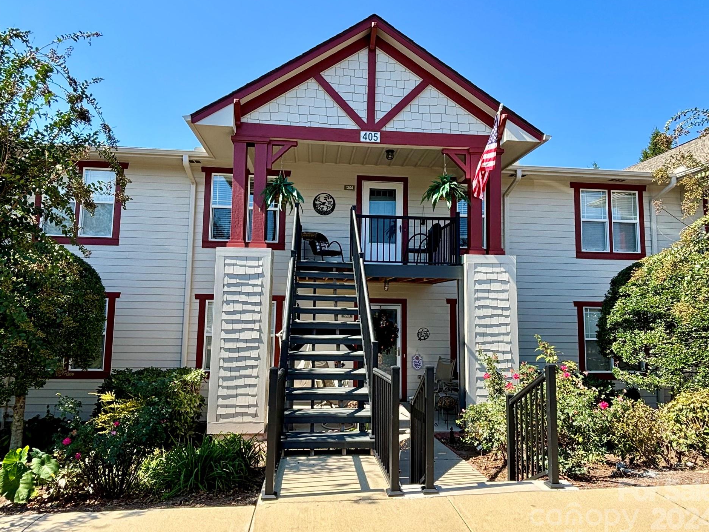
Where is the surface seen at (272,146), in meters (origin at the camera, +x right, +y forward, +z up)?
(-1.42, 7.89, 2.07)

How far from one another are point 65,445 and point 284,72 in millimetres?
6432

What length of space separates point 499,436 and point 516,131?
5.20 m

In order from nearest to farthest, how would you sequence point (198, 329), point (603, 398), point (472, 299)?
1. point (603, 398)
2. point (472, 299)
3. point (198, 329)

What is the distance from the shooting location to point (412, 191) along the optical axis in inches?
396

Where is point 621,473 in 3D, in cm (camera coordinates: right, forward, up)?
(290, 497, -225)

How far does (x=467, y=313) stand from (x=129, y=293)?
6730mm

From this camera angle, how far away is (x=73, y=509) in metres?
4.33

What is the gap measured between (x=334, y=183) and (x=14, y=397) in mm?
7417

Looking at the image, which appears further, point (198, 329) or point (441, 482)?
point (198, 329)

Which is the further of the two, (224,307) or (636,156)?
(636,156)

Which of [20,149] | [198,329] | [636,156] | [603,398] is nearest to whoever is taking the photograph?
[20,149]

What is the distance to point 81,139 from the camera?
5.24 m

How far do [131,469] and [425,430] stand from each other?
310 centimetres

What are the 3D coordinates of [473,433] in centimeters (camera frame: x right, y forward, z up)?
(168, 642, -235)

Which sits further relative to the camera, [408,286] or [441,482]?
[408,286]

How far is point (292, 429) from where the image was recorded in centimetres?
744

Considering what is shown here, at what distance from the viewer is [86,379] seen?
29.7ft

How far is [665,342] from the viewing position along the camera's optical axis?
25.2 feet

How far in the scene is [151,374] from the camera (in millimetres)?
8413

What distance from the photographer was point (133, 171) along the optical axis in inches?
379

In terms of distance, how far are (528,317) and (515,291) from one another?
2.50 m

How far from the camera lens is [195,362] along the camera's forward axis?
30.5ft
